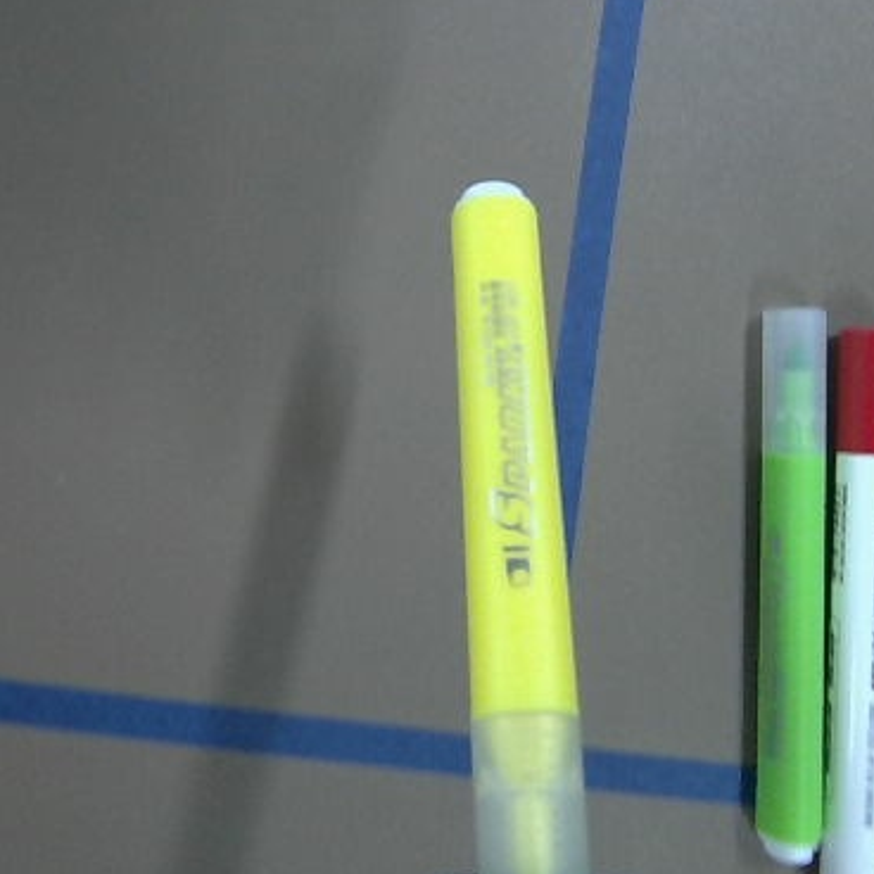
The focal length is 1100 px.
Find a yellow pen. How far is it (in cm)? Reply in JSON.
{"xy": [526, 704], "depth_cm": 15.0}
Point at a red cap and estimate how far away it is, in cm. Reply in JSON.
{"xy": [872, 355], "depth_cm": 27.1}
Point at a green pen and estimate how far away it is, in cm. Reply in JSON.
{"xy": [794, 359], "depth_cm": 27.3}
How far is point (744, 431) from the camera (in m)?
0.279
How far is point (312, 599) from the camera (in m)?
0.264
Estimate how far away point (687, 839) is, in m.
0.276
